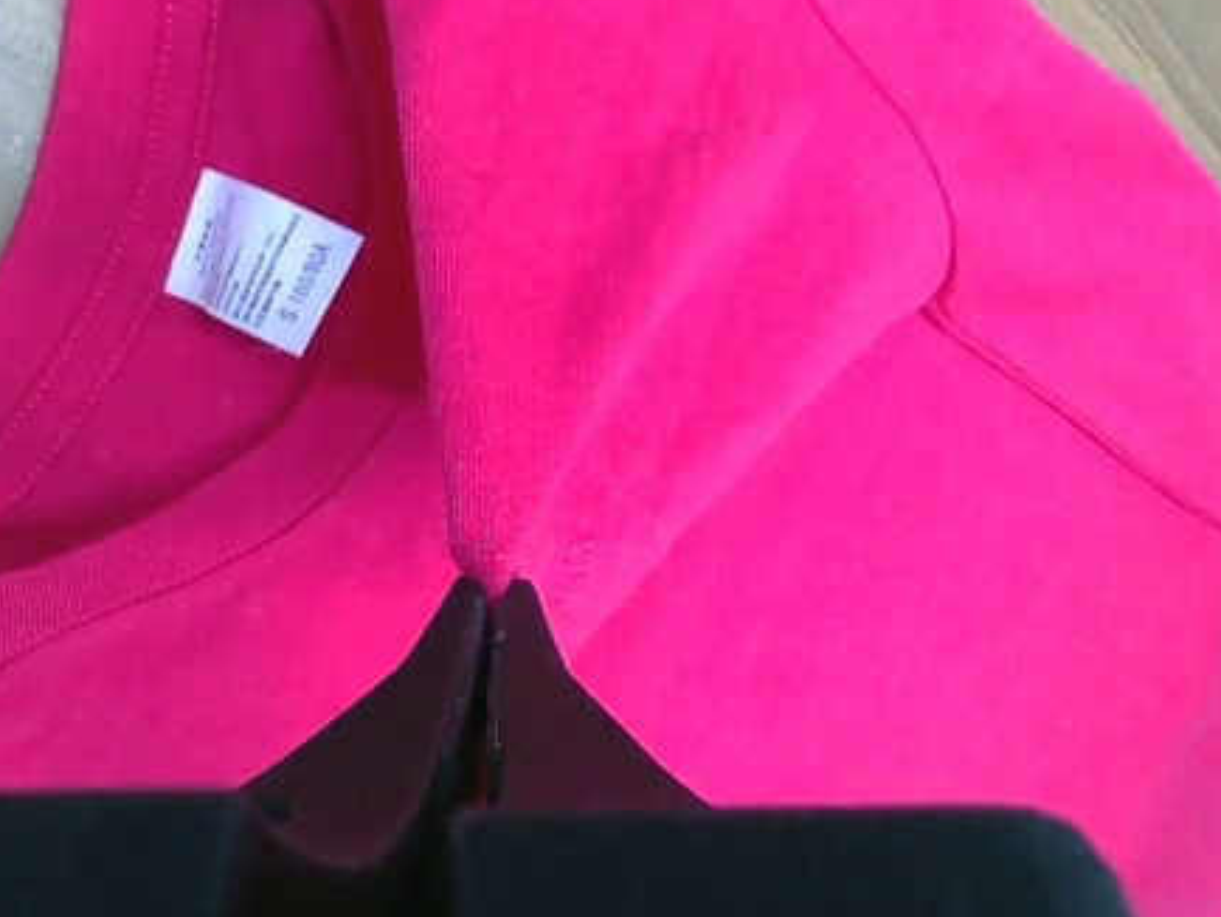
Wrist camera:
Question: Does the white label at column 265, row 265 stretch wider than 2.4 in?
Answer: No

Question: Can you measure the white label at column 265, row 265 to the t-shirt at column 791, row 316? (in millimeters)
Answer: 138 mm

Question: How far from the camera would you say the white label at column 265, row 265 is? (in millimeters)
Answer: Roughly 197 mm.

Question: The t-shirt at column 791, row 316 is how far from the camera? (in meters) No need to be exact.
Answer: Depth: 0.28 m.

